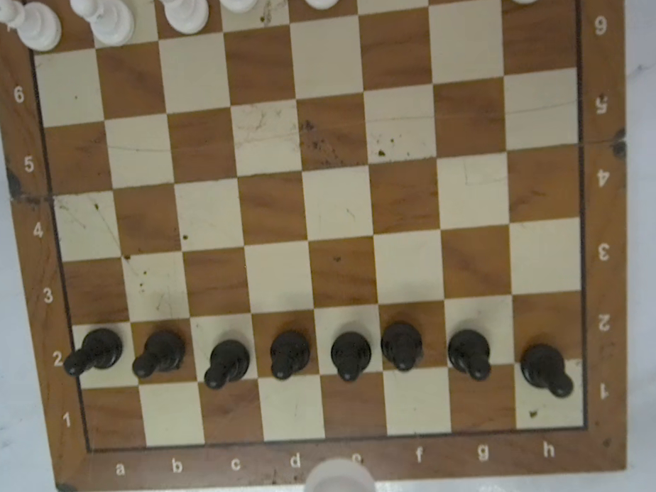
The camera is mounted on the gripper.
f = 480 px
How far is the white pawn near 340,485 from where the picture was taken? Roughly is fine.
Approx. 4 in
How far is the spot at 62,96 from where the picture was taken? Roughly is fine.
Approx. 8 in
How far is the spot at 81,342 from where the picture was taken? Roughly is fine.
Approx. 8 in
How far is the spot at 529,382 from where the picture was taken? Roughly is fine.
Approx. 7 in
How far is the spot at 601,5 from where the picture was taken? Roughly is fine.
Approx. 7 in
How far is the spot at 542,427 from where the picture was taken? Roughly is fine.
Approx. 7 in
